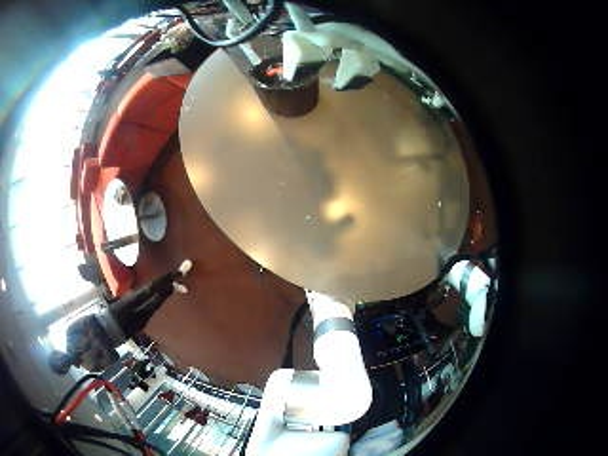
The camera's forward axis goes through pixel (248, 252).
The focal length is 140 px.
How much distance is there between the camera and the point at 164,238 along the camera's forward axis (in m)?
1.554

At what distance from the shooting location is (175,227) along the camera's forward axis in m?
1.432

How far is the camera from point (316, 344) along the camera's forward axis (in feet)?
0.719

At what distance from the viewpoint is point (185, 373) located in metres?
3.153

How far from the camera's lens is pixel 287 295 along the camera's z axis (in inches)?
48.59

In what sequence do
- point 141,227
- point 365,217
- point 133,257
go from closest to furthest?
1. point 365,217
2. point 133,257
3. point 141,227

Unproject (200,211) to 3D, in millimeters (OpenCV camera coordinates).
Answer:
(-436, -389, 1271)

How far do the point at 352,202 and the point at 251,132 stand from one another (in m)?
0.244

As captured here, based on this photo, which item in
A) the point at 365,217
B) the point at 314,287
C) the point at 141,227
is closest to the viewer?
the point at 365,217

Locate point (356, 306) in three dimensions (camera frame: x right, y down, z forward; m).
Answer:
(0.326, 0.161, 0.342)

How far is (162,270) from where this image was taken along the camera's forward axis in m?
1.761

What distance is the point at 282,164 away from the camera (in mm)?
243

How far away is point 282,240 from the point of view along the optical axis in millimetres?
292

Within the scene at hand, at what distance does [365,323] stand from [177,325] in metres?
2.588

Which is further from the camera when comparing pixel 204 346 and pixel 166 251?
pixel 204 346

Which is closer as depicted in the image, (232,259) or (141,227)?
(232,259)

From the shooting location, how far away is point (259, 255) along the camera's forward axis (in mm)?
321

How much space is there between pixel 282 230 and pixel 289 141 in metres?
0.180

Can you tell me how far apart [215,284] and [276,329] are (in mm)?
821

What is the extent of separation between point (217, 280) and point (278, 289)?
626 mm

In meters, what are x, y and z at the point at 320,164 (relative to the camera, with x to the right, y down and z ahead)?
(0.135, -0.164, 0.218)

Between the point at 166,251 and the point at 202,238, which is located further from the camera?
the point at 166,251

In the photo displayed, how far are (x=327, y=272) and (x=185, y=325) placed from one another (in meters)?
2.385
